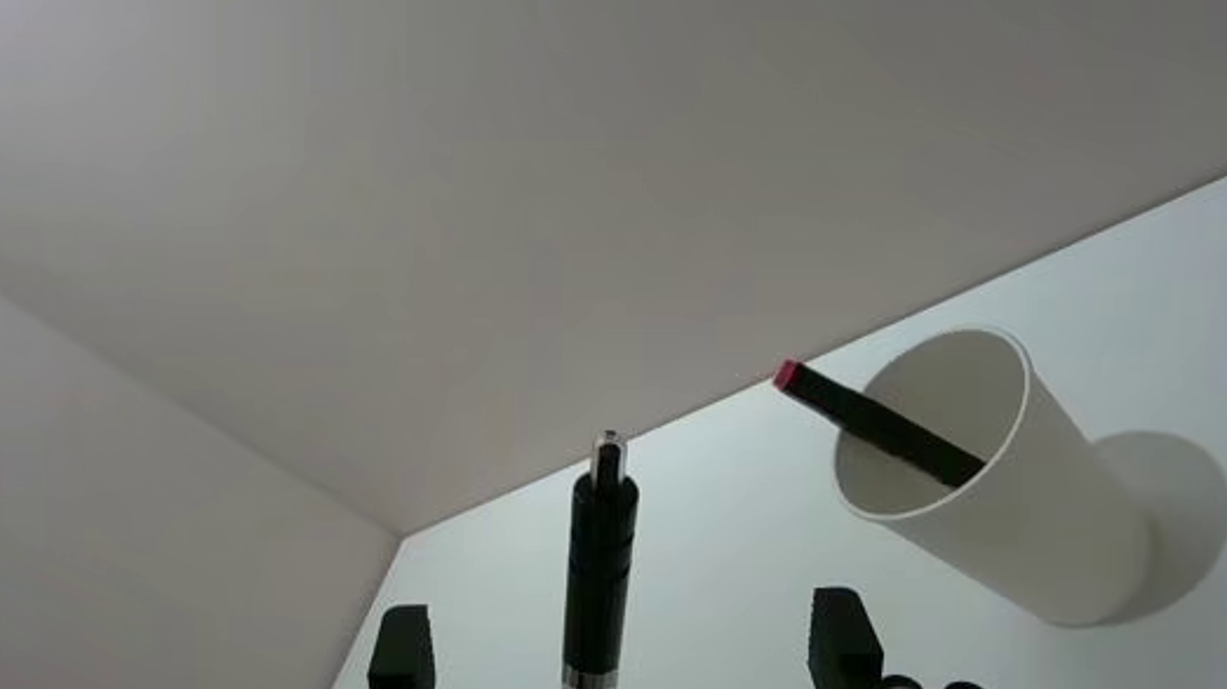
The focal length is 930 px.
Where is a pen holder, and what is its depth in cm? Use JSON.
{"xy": [1016, 497], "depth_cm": 32.1}
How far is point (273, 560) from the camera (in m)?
0.947
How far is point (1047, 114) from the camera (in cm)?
46.3
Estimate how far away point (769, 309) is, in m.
0.624
